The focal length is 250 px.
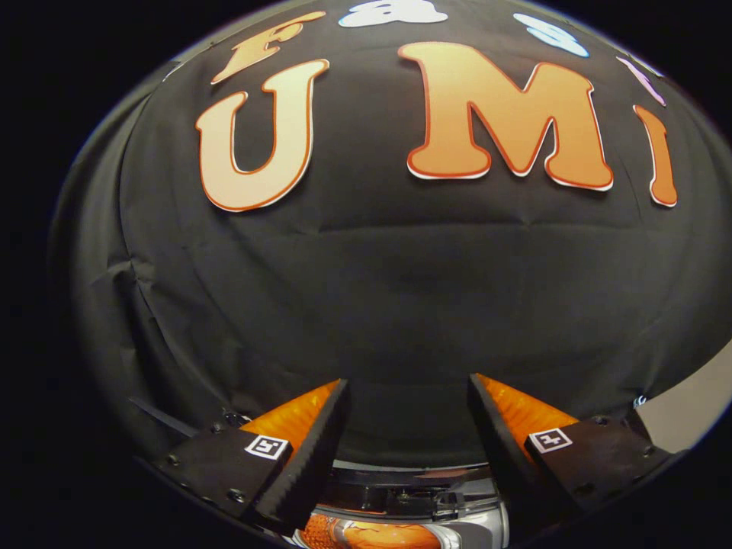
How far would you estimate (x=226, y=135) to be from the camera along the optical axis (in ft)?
1.099

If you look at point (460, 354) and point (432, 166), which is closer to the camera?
point (432, 166)

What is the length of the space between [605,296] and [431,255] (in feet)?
1.116

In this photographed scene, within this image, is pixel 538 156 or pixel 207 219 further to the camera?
pixel 207 219

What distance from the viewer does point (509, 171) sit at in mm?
270

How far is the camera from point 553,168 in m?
0.252

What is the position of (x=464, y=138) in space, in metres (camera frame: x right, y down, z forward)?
(0.121, -0.211, 0.267)

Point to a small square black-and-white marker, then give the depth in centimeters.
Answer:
[268, 447], 6.5 centimeters

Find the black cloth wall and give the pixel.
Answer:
(408, 290)

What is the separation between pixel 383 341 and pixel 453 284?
15.7 centimetres

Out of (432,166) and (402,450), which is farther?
(402,450)

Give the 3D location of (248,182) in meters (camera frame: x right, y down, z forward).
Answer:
(-0.200, -0.172, 0.355)

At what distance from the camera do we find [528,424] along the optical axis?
70mm

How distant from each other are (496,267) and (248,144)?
1.502 ft

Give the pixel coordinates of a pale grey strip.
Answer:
(705,389)

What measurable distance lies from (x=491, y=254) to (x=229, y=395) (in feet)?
2.774

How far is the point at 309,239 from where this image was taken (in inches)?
14.31

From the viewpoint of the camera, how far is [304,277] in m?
0.388

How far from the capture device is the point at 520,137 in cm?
24.7

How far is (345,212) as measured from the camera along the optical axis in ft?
1.109
